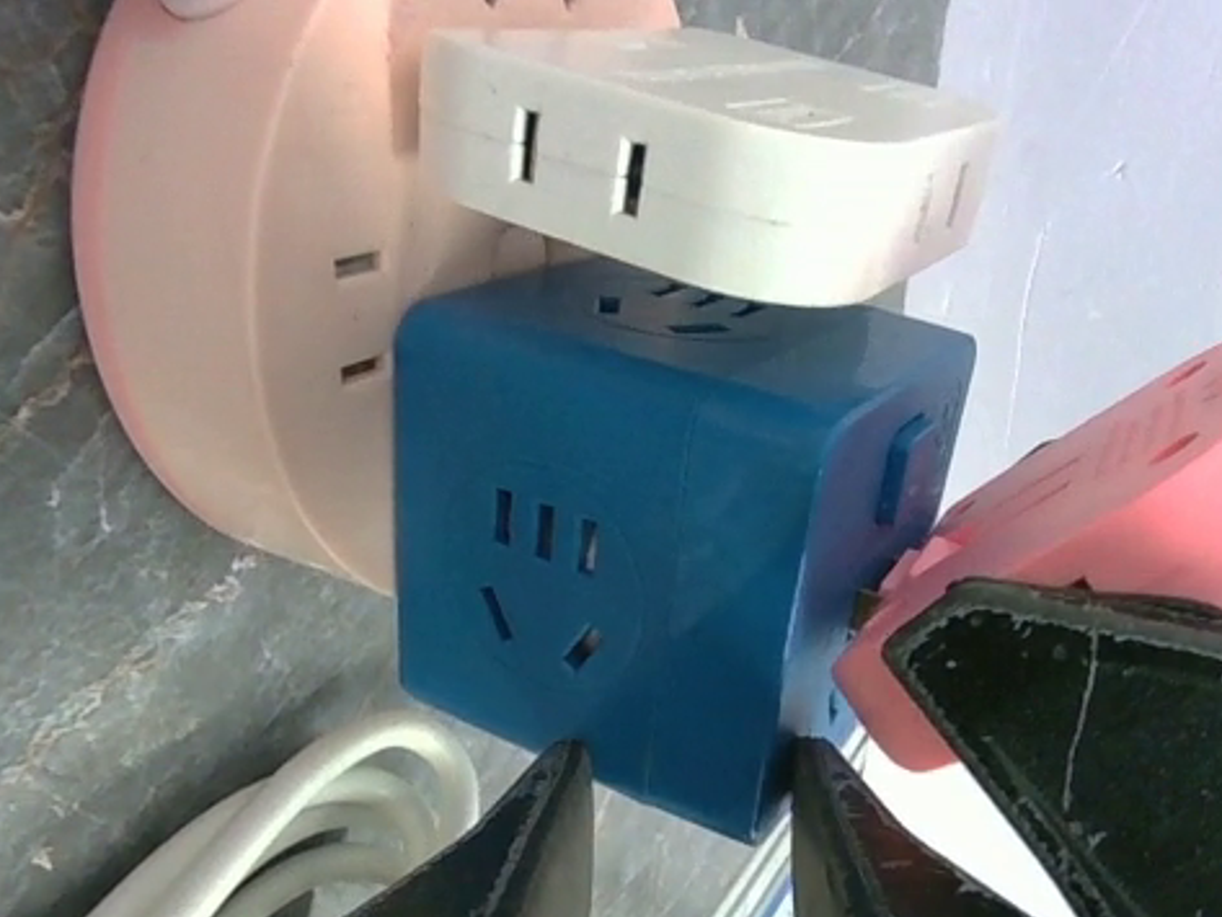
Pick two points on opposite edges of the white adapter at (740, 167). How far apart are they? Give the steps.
Physical size ~ 6.1 cm
Opposite edges: (421, 88), (970, 225)
Apparent size = sqrt((970 - 421)**2 + (225 - 88)**2) = 566 px
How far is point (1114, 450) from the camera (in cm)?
12.4
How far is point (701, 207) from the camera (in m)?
0.106
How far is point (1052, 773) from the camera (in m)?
0.110
